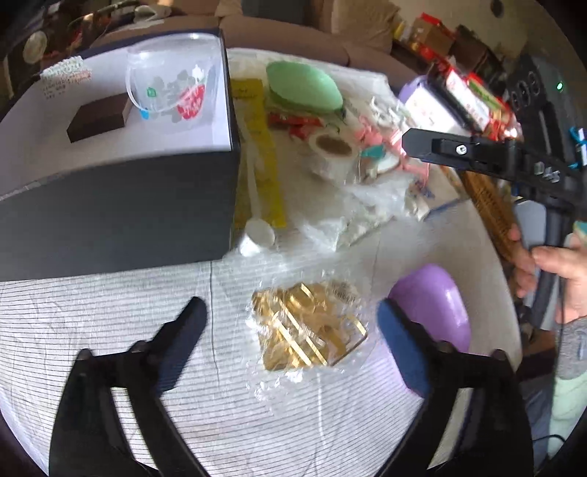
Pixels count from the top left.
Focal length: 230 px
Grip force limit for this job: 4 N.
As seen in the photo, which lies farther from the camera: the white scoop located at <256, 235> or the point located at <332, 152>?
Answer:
point located at <332, 152>
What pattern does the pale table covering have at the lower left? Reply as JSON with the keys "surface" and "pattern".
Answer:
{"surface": "pale table covering", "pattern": "thin lines"}
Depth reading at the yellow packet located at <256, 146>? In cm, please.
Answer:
23.9
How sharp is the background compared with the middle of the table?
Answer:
The background looks softer and blurrier than the middle of the table.
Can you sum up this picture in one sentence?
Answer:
A black gripper hovers over a cluttered table with a clear plastic packet of golden-brown pieces, a purple item, a dark-sided box and assorted packaging, while another black device is held by a hand on the right.
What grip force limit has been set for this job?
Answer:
The grip force limit is 4 N.
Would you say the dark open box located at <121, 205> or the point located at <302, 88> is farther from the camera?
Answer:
point located at <302, 88>
